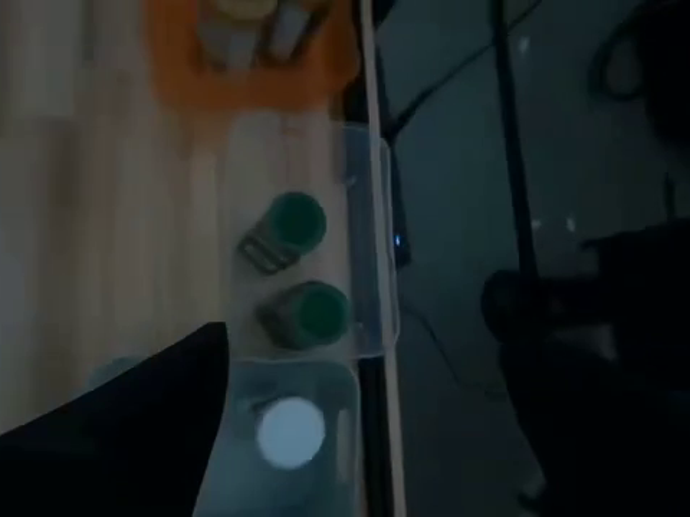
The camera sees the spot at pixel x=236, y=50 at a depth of 15 inches.
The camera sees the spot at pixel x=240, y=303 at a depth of 17 inches.
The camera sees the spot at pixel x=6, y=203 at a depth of 14 inches.
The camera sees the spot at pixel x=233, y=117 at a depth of 17 inches.
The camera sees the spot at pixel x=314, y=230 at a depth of 13 inches.
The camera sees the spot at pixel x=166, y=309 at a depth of 15 inches.
